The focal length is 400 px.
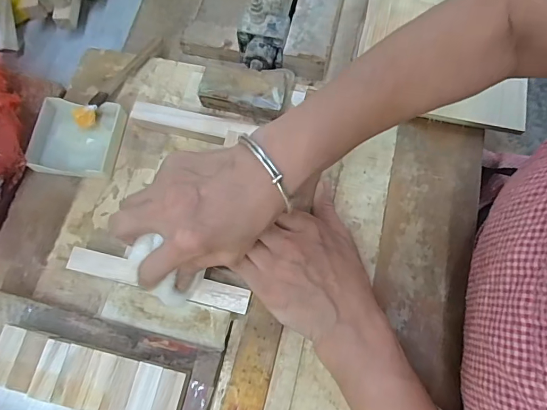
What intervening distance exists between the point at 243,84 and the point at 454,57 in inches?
7.13

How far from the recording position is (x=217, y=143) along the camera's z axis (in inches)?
14.46

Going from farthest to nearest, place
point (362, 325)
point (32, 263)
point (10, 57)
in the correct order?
1. point (10, 57)
2. point (32, 263)
3. point (362, 325)

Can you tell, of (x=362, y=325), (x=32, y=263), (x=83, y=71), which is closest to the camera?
(x=362, y=325)

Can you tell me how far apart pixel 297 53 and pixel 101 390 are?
1.066ft

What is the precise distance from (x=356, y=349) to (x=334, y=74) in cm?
27.0

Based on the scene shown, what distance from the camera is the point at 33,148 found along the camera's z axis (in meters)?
0.37

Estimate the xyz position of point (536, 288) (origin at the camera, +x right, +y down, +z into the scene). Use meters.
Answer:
(0.129, 0.041, 0.197)

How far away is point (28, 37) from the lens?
48.0cm

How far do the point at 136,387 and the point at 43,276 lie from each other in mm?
138

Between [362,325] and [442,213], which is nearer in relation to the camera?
[362,325]

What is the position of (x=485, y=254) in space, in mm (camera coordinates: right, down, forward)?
(134, 31, 252)

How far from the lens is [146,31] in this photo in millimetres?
449

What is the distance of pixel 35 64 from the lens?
0.47m

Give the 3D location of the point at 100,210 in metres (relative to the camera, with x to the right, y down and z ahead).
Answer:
(-0.155, 0.005, 0.359)

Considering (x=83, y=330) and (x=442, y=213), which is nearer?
(x=83, y=330)

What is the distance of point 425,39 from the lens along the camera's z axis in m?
0.26

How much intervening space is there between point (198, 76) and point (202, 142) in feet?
0.24

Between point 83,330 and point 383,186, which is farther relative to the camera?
point 383,186

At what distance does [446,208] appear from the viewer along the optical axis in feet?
1.23

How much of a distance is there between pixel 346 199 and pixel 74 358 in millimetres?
247

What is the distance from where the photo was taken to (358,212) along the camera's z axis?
35.1 cm

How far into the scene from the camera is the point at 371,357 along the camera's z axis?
267mm
